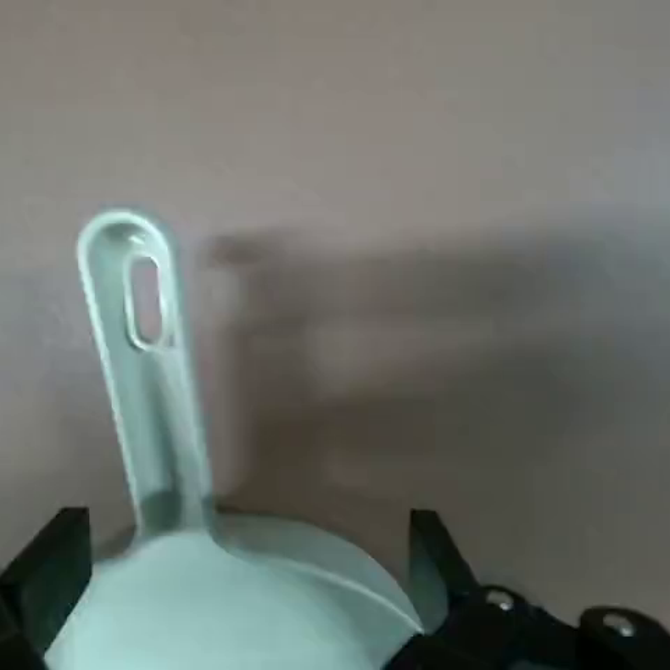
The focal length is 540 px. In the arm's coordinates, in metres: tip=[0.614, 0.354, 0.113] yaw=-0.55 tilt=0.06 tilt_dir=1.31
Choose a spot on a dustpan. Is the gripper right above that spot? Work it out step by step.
Dustpan: at (210, 589)
Going straight down, the gripper lands at: (272, 430)
Gap right in the picture: about -0.022 m
Gap up in the picture: about -0.047 m
Picture right, in the arm's axes = (cos(yaw), sin(yaw)) = (cos(-0.55), sin(-0.55)) = (0.853, -0.523)
Picture up, in the arm's axes = (-sin(yaw), cos(yaw)) = (0.523, 0.853)
Move = gap right * picture right + gap up * picture up = -0.022 * (0.853, -0.523) + (-0.047) * (0.523, 0.853) = (-0.043, -0.029) m
New position = tip + move = (0.614, 0.354) + (-0.043, -0.029) = (0.571, 0.325) m
Distance to move = sqrt((-0.043)^2 + (-0.029)^2) = 0.052 m
Lined up (within 0.02 m)? 0.052 >= 0.02, so no
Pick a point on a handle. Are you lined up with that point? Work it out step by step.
Handle: at (150, 383)
Going straight down, the gripper lands at: (272, 430)
Gap right in the picture: about -0.041 m
Gap up in the picture: about 0.034 m
Picture right, in the arm's axes = (cos(yaw), sin(yaw)) = (cos(-0.55), sin(-0.55)) = (0.853, -0.523)
Picture up, in the arm's axes = (-sin(yaw), cos(yaw)) = (0.523, 0.853)
Move = gap right * picture right + gap up * picture up = -0.041 * (0.853, -0.523) + 0.034 * (0.523, 0.853) = (-0.017, 0.050) m
New position = tip + move = (0.614, 0.354) + (-0.017, 0.050) = (0.597, 0.404) m
Distance to move = sqrt((-0.017)^2 + 0.050^2) = 0.053 m
Lined up (within 0.02 m)? 0.053 >= 0.02, so no
